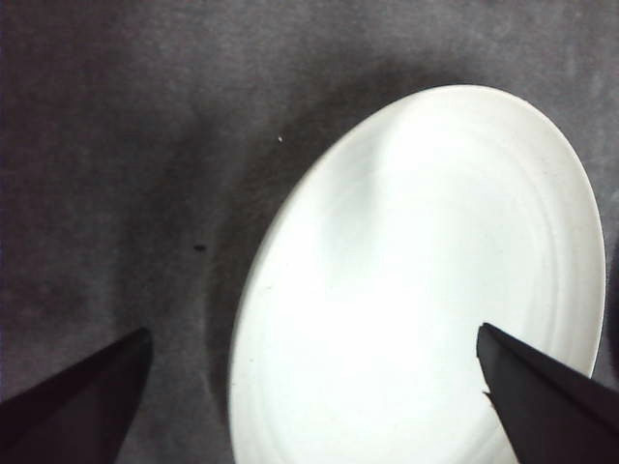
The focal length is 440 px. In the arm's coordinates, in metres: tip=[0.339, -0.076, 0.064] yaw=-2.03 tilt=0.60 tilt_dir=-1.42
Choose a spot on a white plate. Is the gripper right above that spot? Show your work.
White plate: pixel (448, 217)
Going straight down, the gripper lands at: (270, 314)
Gap right in the image ≈ 0.091 m
Gap up in the image ≈ 0.033 m
Image right, in the arm's axes = (cos(yaw), sin(yaw)) = (cos(-2.03), sin(-2.03)) = (-0.443, -0.896)
Image up, in the arm's axes = (-sin(yaw), cos(yaw)) = (0.896, -0.443)
Move = gap right × image right + gap up × image up = 0.091 × (-0.443, -0.896) + 0.033 × (0.896, -0.443) = (-0.011, -0.096) m
Target = tip + move = (0.339, -0.076) + (-0.011, -0.096) = (0.328, -0.172) m
Length of the move = √((-0.011)² + (-0.096)²) = 0.097 m
Lined up (within 0.02 m)? 0.097 ≥ 0.02, so no
